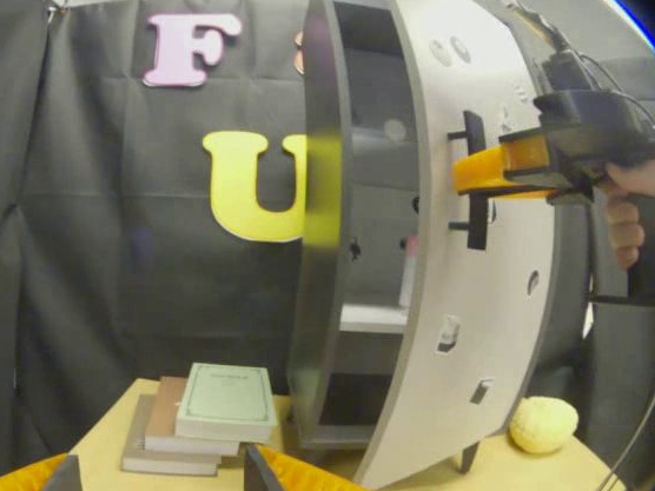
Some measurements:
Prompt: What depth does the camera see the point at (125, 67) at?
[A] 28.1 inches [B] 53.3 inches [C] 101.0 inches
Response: [A]

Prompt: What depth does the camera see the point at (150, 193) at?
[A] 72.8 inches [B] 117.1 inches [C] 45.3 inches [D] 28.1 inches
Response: [D]

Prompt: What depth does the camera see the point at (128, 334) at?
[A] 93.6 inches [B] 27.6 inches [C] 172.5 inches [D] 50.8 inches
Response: [B]

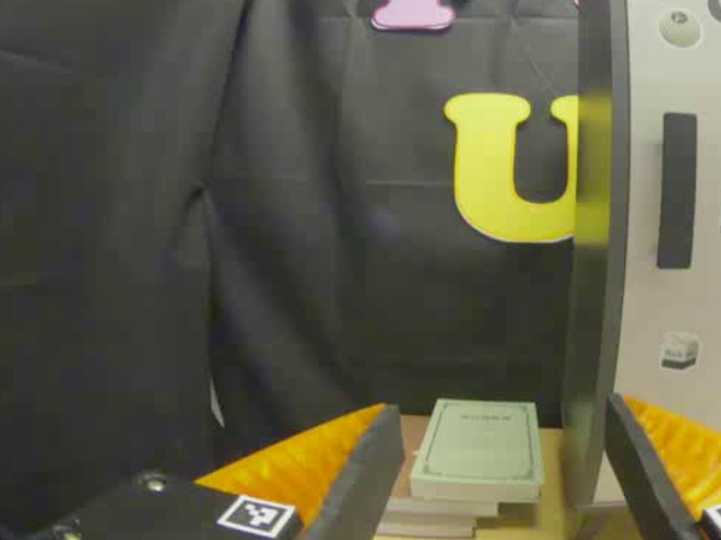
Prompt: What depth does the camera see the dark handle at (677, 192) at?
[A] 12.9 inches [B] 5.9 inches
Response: [A]

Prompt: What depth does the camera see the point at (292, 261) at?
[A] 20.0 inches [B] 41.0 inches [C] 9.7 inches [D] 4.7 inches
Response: [B]

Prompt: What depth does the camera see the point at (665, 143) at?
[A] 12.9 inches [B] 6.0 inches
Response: [A]

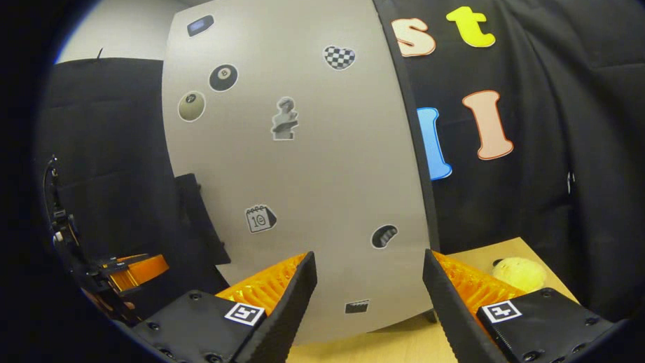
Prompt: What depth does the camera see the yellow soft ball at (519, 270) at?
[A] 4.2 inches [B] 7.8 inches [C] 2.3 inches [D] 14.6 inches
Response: [D]

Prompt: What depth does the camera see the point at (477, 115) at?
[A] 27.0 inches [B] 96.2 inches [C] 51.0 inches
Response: [A]

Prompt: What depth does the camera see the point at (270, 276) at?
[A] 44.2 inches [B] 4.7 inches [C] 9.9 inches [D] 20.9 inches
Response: [B]

